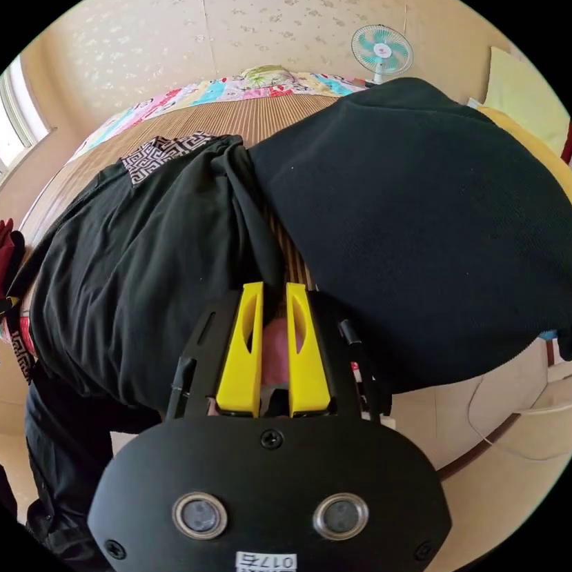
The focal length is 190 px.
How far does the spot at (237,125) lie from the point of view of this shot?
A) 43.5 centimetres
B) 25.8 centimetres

A) 43.5 centimetres

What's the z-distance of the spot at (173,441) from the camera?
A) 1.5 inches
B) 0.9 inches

A) 1.5 inches

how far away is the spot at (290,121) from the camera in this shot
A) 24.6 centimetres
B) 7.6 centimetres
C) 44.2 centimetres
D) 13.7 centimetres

C) 44.2 centimetres

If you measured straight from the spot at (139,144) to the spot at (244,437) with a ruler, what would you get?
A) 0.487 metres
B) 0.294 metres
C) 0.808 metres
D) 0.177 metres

C) 0.808 metres

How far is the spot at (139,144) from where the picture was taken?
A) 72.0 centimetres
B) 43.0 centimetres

B) 43.0 centimetres

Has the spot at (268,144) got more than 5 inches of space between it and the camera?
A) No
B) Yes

B) Yes

